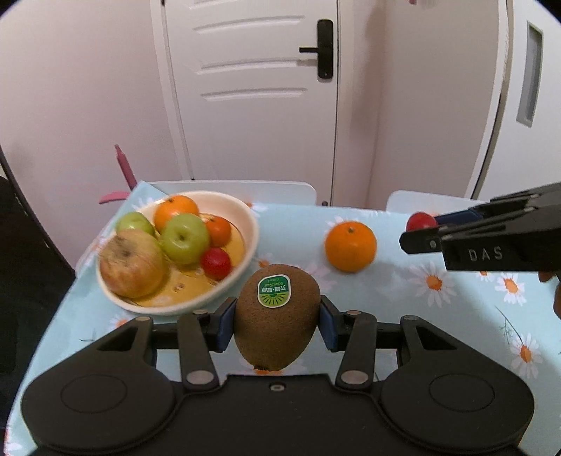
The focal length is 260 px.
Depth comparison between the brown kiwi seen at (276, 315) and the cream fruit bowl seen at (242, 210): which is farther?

cream fruit bowl

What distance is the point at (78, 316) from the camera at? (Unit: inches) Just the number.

9

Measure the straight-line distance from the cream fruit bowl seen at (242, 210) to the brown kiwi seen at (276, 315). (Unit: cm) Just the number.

22

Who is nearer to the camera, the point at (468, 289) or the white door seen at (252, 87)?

point at (468, 289)

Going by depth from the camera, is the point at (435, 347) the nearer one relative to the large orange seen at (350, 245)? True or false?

True.

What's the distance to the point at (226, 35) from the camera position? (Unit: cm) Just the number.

86

